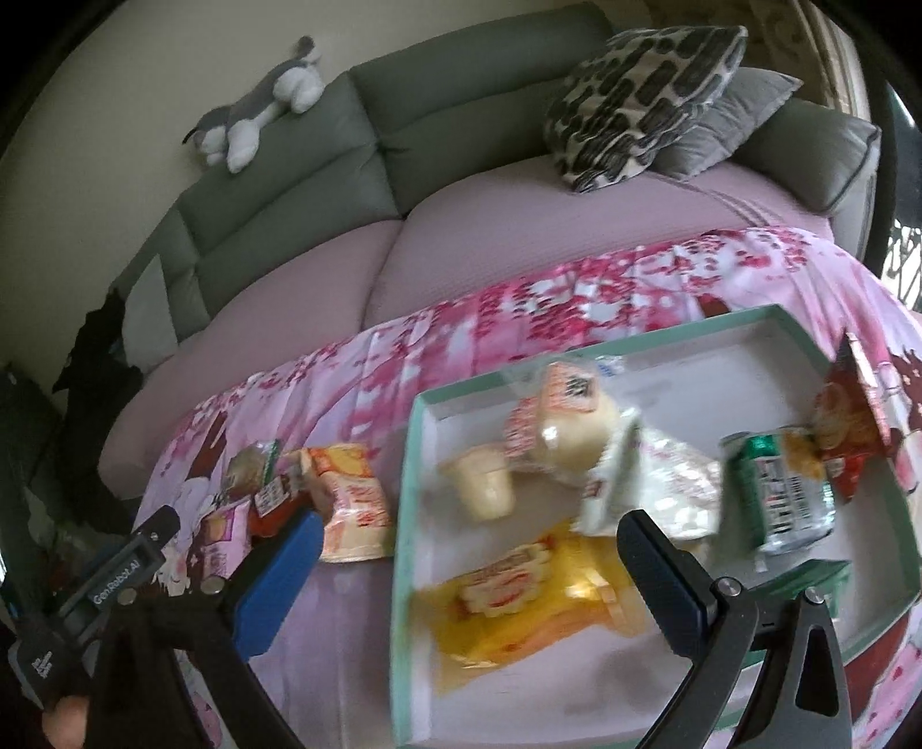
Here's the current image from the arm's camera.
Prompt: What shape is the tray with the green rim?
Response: It is rectangular with raised edges.

Prompt: Between the thing at x=484, y=484 and the yellow packet at x=518, y=600, what's the distance?
Response: The distance is about 0.073 meters.

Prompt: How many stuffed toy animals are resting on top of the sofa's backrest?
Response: Just one

Prompt: is the thing at x=484, y=484 thinner than 0.05 meters across
(Y/N)
Response: Y.

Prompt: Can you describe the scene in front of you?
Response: I see a table covered with a pink floral cloth, holding a shallow tray with a green rim and various packaged items inside it. More small packets lie on the cloth to the left of the tray. Behind the table is a grey and pink sofa with cushions and a plush toy, and my gripper's jaws are at the bottom of the view.

